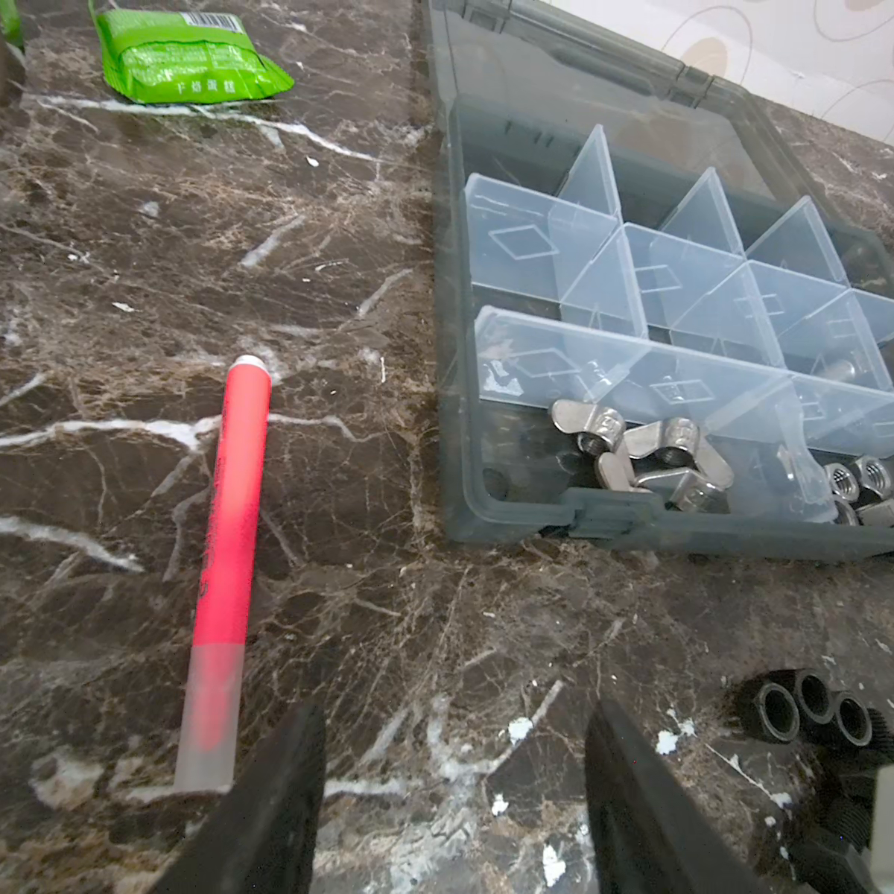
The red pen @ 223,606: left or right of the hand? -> left
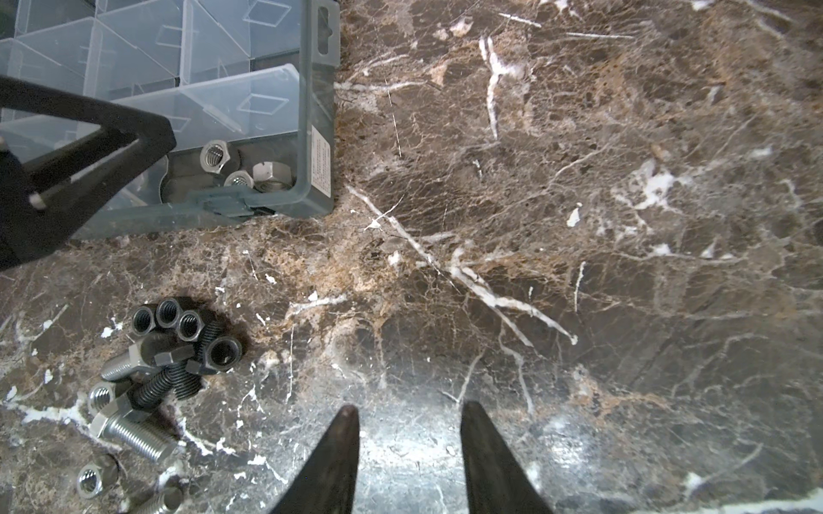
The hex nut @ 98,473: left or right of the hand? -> left
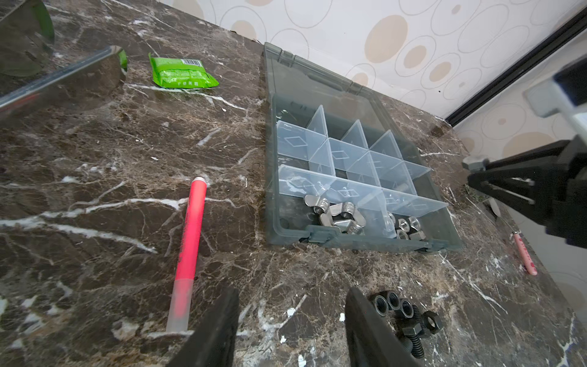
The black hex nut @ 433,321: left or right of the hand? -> right
